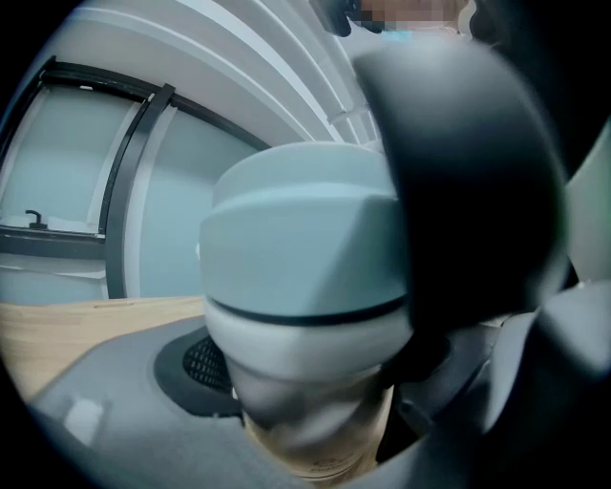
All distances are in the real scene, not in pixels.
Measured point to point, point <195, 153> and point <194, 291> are 815mm apart.
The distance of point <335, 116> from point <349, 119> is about 168mm.
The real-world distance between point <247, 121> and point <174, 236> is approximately 888mm.
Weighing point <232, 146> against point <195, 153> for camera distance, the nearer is point <195, 153>.
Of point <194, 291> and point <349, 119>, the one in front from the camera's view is point <194, 291>.
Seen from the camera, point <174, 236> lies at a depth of 589mm.
